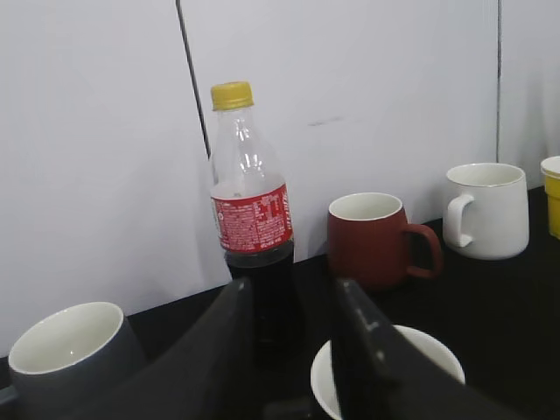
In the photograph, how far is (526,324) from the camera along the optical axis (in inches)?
14.28

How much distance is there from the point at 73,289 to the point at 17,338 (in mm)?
70

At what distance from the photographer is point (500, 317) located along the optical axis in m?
0.375

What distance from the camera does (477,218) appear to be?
461 millimetres

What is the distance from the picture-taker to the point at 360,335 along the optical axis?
9.2 centimetres

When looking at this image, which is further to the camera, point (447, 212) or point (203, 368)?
point (447, 212)

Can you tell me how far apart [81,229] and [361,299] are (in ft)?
1.246

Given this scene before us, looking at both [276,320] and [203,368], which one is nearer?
[203,368]

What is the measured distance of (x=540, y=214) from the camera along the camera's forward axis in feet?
1.803

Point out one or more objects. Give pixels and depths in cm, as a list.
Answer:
- black cup (94, 379): 28.1 cm
- cola bottle (255, 227): 31.7 cm

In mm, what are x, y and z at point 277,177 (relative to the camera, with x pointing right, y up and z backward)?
(-2, 14, -328)

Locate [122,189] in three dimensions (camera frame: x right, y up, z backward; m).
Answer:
(-0.156, 0.006, -0.427)

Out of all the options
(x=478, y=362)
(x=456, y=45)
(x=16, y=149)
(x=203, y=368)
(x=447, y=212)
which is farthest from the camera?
(x=456, y=45)

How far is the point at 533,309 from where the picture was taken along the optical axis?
380 millimetres

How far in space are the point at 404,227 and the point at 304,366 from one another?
0.169 m

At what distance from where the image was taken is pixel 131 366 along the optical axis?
1.009 feet

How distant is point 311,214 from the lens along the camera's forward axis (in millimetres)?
511

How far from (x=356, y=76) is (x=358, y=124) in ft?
0.179
